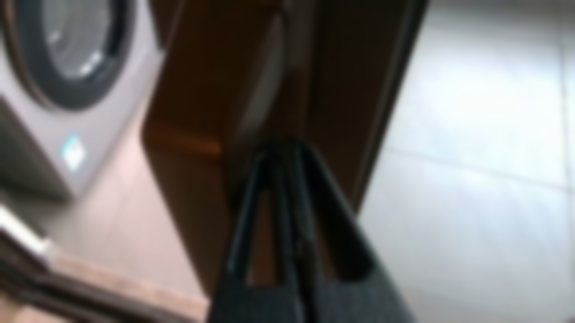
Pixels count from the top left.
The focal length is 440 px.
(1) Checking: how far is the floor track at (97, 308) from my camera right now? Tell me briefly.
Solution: Looks like 1.11 m.
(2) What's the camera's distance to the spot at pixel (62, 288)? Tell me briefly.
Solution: Looks like 1.13 m.
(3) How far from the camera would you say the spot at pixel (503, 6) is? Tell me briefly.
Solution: Close to 1.55 m.
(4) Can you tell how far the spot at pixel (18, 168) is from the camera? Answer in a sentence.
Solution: The depth is 1.15 m.
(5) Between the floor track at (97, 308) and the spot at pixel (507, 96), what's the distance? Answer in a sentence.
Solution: It's about 1.32 m.
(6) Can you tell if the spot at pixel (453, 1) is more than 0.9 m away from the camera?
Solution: yes
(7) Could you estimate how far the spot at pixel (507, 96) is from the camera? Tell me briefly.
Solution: Roughly 1.39 m from the viewpoint.
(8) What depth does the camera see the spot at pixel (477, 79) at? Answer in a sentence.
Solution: That's 1.42 m.
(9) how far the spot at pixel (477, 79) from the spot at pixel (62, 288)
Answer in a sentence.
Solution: That's roughly 1.36 m.
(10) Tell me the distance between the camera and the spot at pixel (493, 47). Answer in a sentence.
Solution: It's about 1.48 m away.
